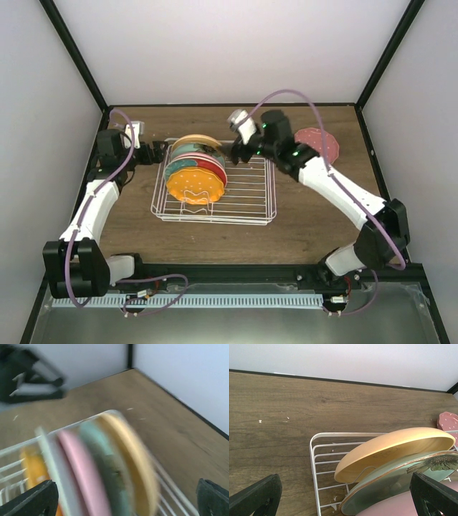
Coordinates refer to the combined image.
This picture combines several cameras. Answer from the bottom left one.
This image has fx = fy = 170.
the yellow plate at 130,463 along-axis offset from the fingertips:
11.2 centimeters
